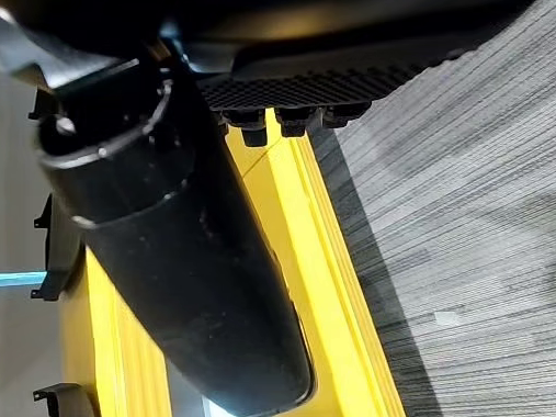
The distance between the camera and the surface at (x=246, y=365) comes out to 7.6 cm.
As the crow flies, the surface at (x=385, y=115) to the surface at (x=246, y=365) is 89.4 cm.
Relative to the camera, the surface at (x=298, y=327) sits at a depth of 8.5 cm.
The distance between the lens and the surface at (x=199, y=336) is 6.9 cm.
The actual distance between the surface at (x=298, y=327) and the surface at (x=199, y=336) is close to 2.7 cm.
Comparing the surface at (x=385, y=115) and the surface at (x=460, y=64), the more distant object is the surface at (x=385, y=115).
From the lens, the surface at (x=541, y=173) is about 62.4 cm away.
